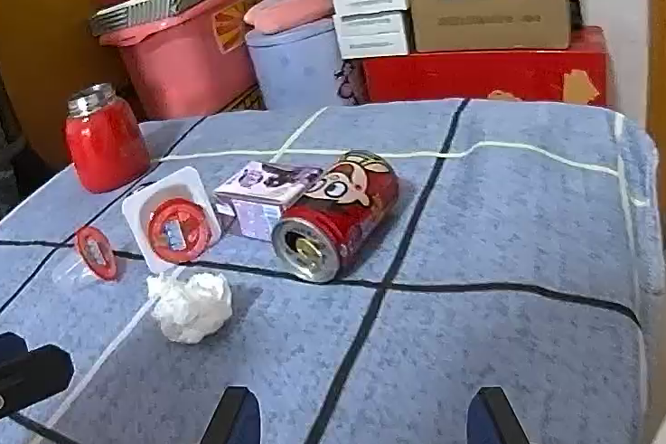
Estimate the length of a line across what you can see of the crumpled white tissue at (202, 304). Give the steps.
Actual size ≈ 4.9 cm
Edge pixels: (151, 312), (233, 300)
Size in pixels = √((233 − 151)² + (312 − 300)²) = 83 px
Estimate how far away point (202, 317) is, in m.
0.306
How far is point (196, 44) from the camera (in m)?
0.872
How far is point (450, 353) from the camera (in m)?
0.274
